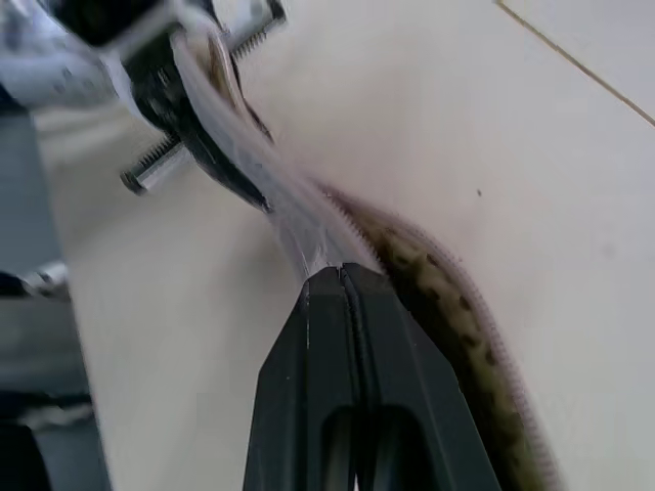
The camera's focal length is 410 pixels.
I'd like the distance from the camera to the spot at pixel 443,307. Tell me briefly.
94 millimeters or so.
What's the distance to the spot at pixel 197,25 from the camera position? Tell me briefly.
Approximately 183 millimeters.
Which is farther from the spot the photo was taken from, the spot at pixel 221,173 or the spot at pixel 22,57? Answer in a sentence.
The spot at pixel 22,57 sits farther back.
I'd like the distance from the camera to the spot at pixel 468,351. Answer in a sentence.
It's roughly 89 millimeters from the lens.
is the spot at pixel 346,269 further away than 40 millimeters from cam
Yes.
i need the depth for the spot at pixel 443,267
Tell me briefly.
About 98 millimeters from the camera.
